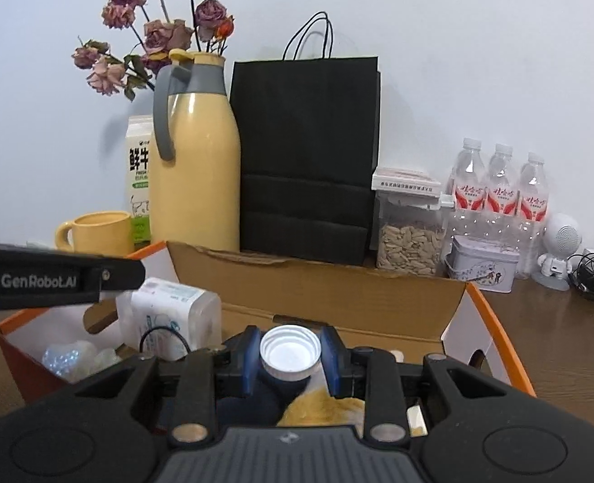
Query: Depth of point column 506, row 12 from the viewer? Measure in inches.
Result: 17.0 inches.
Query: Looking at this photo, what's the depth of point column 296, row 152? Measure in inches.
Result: 20.5 inches.
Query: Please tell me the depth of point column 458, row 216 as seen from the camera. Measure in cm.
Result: 52.1 centimeters.
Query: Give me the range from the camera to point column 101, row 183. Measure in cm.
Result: 80.1 centimeters.
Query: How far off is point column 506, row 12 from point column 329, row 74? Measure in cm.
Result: 39.0 centimeters.
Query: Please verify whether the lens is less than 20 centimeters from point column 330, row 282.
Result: No.
